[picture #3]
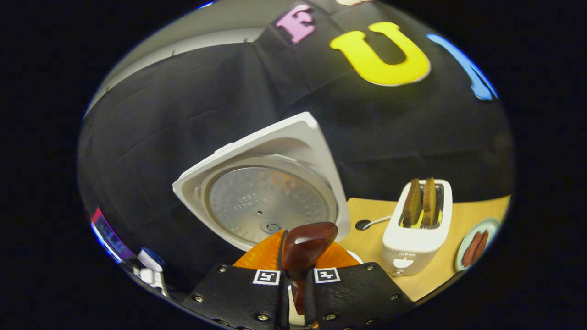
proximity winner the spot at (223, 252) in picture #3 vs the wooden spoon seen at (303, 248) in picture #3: the wooden spoon seen at (303, 248) in picture #3
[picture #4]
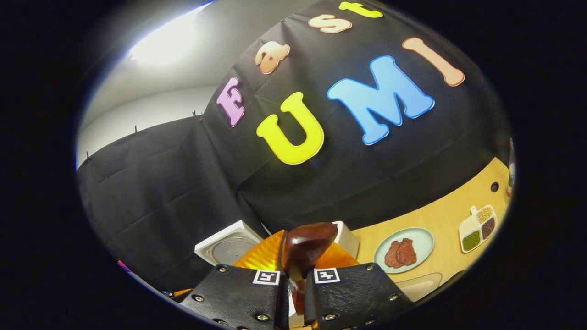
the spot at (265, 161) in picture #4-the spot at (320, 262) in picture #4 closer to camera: the spot at (320, 262) in picture #4
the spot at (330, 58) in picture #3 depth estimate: 37.5 cm
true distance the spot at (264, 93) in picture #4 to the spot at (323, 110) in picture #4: 34.6 cm
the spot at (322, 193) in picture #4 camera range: 66.2 cm
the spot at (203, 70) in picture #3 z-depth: 54.9 cm
